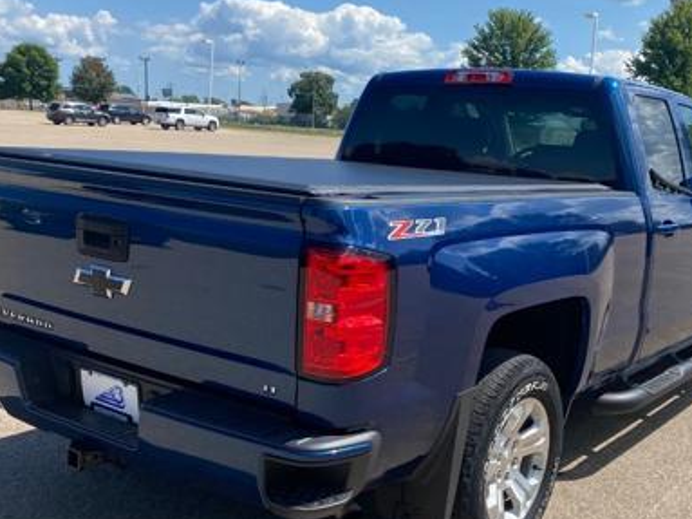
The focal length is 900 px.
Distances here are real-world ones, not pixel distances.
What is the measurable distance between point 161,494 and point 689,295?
2990 millimetres

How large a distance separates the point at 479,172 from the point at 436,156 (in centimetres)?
33

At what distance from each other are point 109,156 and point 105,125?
2648 inches

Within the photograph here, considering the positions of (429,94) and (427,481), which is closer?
(427,481)

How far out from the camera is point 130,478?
434cm

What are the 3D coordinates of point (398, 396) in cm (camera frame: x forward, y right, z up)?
(285, 17, -44)

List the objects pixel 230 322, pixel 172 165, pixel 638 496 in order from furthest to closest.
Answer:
pixel 638 496 > pixel 172 165 > pixel 230 322

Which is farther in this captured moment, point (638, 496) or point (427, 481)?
point (638, 496)

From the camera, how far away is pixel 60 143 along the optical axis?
30.4 metres

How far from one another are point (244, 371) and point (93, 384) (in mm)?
818

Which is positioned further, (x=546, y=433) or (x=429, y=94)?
(x=429, y=94)

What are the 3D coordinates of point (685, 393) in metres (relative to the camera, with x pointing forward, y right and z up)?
(6.12, 2.38, -0.93)

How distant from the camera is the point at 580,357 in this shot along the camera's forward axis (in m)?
3.84

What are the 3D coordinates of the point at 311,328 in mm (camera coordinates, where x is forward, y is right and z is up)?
(2664, -101, -204)

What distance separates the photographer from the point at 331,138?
6443 centimetres

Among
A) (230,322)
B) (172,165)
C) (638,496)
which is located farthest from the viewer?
(638,496)

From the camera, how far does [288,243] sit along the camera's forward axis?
2.68m

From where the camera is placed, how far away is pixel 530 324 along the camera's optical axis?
12.4 ft

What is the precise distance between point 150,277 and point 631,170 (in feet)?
7.90

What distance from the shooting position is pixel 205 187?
114 inches

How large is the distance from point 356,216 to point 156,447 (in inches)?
40.4

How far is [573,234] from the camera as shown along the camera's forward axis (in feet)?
11.8

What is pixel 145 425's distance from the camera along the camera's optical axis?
2.94m
